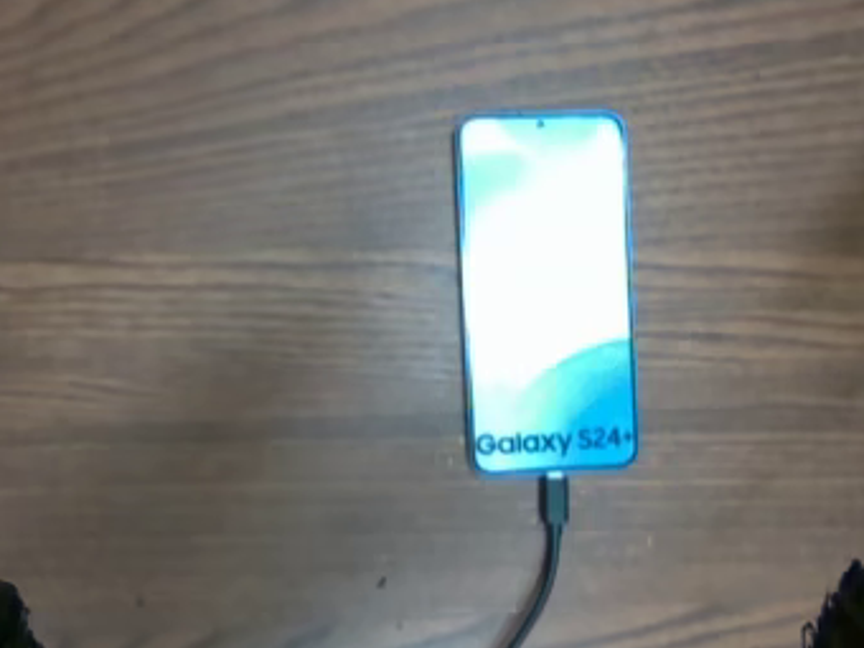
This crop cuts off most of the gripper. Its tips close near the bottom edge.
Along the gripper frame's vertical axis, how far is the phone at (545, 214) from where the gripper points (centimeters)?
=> 3.9 down
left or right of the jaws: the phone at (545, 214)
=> right
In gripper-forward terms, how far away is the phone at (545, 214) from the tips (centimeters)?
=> 28.0
